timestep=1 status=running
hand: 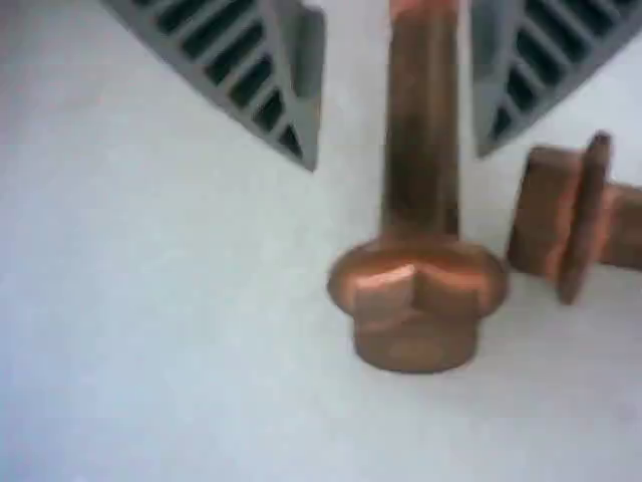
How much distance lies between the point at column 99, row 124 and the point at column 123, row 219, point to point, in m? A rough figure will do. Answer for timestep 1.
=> about 0.03 m
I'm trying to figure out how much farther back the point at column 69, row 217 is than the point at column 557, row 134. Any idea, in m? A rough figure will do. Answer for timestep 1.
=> about 0.02 m
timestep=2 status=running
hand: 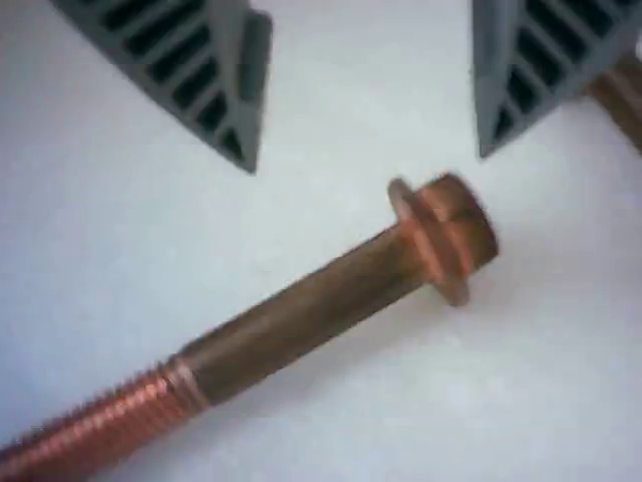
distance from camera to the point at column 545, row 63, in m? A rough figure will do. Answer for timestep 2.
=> about 0.07 m
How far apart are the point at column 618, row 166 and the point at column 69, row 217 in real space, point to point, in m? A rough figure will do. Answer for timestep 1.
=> about 0.15 m
